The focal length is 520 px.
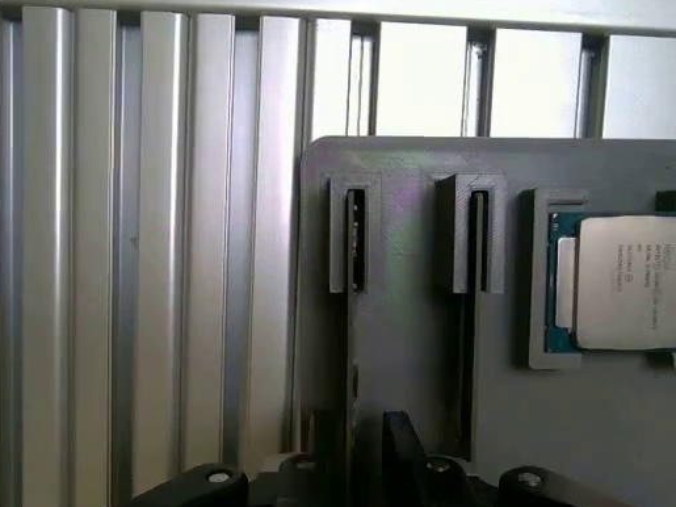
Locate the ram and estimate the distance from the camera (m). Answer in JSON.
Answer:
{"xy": [355, 288], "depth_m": 0.160}

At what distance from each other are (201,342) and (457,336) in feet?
0.292

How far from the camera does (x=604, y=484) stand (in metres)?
0.180

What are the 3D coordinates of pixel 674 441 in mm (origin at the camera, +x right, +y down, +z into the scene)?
(118, 66, 181)

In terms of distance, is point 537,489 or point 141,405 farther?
point 141,405

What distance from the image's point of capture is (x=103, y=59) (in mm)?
178

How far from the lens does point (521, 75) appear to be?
0.604ft

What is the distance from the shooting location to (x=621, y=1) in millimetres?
185

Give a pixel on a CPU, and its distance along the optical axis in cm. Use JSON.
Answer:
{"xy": [633, 283], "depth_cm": 16.4}

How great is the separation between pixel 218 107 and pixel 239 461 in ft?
0.415

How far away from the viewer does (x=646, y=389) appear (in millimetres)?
179

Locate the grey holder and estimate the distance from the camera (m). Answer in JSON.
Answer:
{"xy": [414, 353], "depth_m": 0.175}

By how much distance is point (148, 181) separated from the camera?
17.9cm

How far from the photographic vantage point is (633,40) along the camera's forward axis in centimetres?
18.6

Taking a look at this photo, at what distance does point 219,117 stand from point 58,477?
0.464 ft

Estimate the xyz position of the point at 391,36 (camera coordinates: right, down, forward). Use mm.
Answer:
(18, -75, 182)

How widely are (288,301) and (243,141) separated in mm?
58

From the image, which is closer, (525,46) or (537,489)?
(537,489)

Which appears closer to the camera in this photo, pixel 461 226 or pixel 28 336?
pixel 461 226

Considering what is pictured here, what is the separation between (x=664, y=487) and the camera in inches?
7.13
